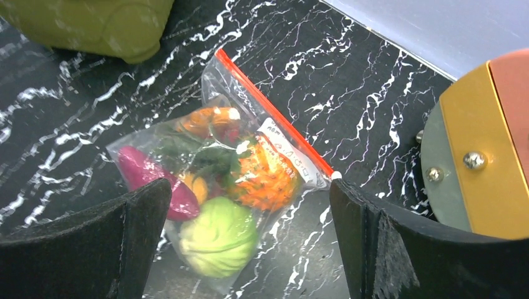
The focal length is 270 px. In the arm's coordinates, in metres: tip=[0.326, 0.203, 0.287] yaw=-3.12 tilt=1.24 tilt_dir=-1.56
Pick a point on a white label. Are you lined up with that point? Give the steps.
White label: pixel (307, 169)
Spot straight below the gripper: (248, 223)
Offset right in the image ≈ 0.076 m
Offset up in the image ≈ 0.067 m
Image right, in the arm's axes = (cos(yaw), sin(yaw)) = (cos(-3.12), sin(-3.12)) = (-1.000, -0.022)
Image up, in the arm's axes = (-sin(yaw), cos(yaw)) = (0.022, -1.000)
Move = offset right * image right + offset up * image up = 0.076 * (-1.000, -0.022) + 0.067 * (0.022, -1.000) = (-0.075, -0.069) m
Target = tip + move = (0.326, 0.203) + (-0.075, -0.069) = (0.251, 0.134) m
Distance to move = sqrt((-0.075)^2 + (-0.069)^2) = 0.102 m
Lined up (within 0.02 m)? 0.102 >= 0.02, so no
